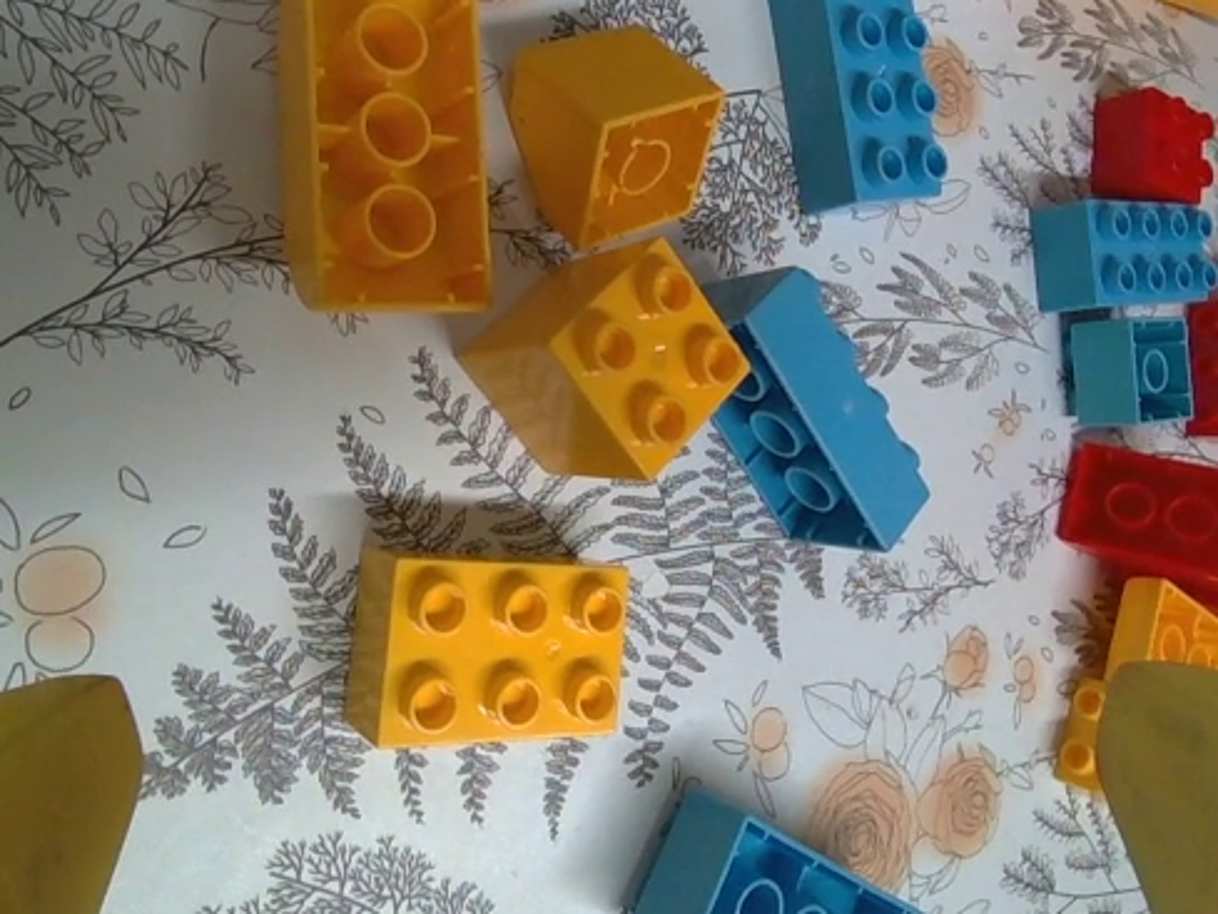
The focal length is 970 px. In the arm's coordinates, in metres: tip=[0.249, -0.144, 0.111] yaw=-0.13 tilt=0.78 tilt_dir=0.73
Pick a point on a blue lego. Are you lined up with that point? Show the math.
Blue lego: at (820, 449)
Going straight down, the gripper lands at: (321, 602)
Error right in the image ≈ 0.101 m
Error up in the image ≈ 0.027 m
Image right, in the arm's axes = (cos(yaw), sin(yaw)) = (cos(-0.13), sin(-0.13)) = (0.992, -0.130)
Image up, in the arm's axes = (-sin(yaw), cos(yaw)) = (0.130, 0.992)
Move = error right · image right + error up · image up = 0.101 · (0.992, -0.130) + 0.027 · (0.130, 0.992) = (0.104, 0.014) m
Target = tip + move = (0.249, -0.144) + (0.104, 0.014) = (0.353, -0.130) m
Length of the move = √(0.104² + 0.014²) = 0.105 m
Lined up (within 0.02 m)? 0.105 ≥ 0.02, so no
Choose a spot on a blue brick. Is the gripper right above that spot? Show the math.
Blue brick: at (848, 31)
Going straight down, the gripper lands at: (321, 602)
Error right in the image ≈ 0.114 m
Error up in the image ≈ 0.125 m
Image right, in the arm's axes = (cos(yaw), sin(yaw)) = (cos(-0.13), sin(-0.13)) = (0.992, -0.130)
Image up, in the arm's axes = (-sin(yaw), cos(yaw)) = (0.130, 0.992)
Move = error right · image right + error up · image up = 0.114 · (0.992, -0.130) + 0.125 · (0.130, 0.992) = (0.129, 0.109) m
Target = tip + move = (0.249, -0.144) + (0.129, 0.109) = (0.378, -0.035) m
Length of the move = √(0.129² + 0.109²) = 0.169 m
Lined up (within 0.02 m)? 0.169 ≥ 0.02, so no
